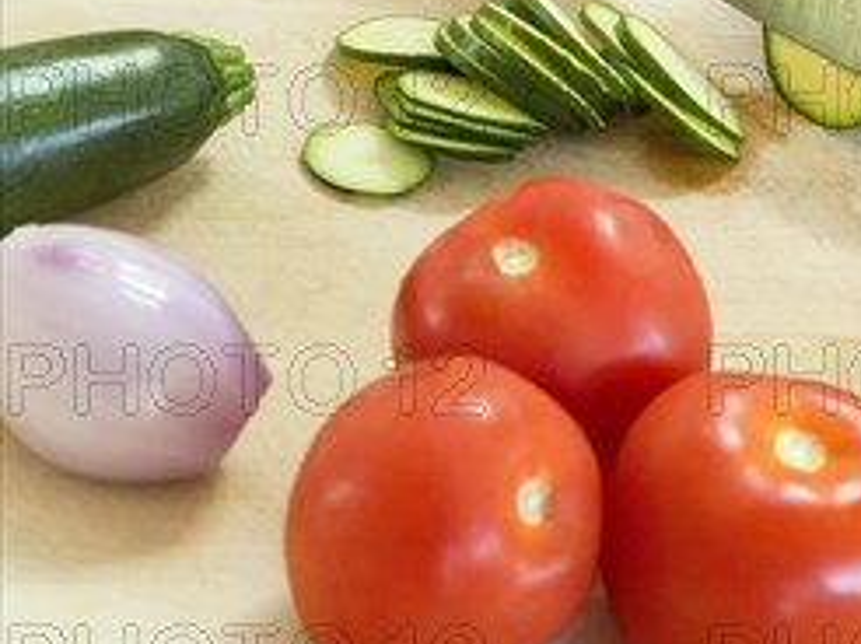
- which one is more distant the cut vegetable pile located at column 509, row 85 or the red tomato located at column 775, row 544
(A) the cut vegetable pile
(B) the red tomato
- (A)
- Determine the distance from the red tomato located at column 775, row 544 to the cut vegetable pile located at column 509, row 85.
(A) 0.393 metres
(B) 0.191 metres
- (B)
